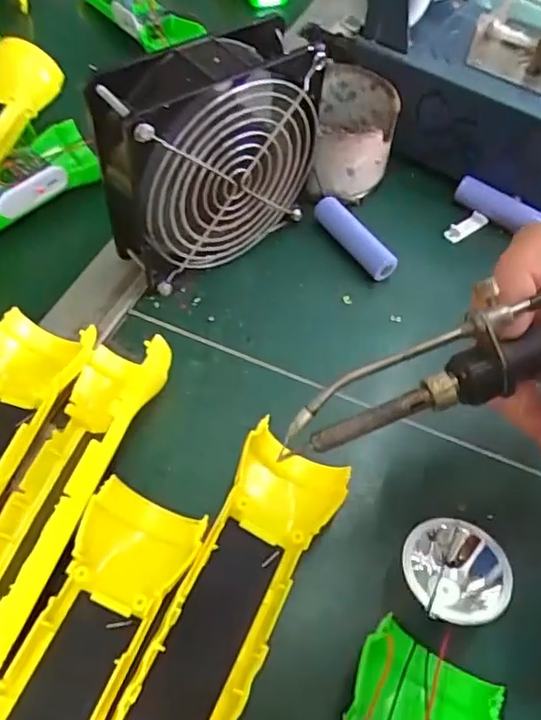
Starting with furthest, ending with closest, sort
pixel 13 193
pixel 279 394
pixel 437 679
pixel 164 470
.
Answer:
pixel 13 193
pixel 279 394
pixel 164 470
pixel 437 679

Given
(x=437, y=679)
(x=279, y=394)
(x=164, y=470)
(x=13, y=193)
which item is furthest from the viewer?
(x=13, y=193)

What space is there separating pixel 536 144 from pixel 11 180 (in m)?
0.33

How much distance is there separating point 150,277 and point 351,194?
0.496 feet

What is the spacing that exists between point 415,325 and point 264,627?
0.19m

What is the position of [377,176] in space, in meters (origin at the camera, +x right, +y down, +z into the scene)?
(0.073, -0.125, 0.391)

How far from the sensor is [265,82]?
272mm

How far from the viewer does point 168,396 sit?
303 millimetres

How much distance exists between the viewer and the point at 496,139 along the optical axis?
37.7 centimetres

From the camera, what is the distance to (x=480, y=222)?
0.39 m

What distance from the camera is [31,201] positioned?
360mm

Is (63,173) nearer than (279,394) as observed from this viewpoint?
No

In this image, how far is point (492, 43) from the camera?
38.3 centimetres

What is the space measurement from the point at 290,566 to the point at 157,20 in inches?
18.13

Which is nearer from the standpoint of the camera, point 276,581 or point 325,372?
point 276,581

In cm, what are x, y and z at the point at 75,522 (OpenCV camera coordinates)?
(-8.1, 6.8, 23.8)

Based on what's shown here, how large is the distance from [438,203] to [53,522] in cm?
32.6

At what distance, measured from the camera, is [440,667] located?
237mm

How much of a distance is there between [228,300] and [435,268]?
0.14m

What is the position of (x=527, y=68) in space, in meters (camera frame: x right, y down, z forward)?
(0.170, -0.192, 0.378)

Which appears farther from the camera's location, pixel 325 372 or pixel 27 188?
pixel 27 188

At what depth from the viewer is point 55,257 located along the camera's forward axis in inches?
15.46

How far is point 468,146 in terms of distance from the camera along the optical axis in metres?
0.39
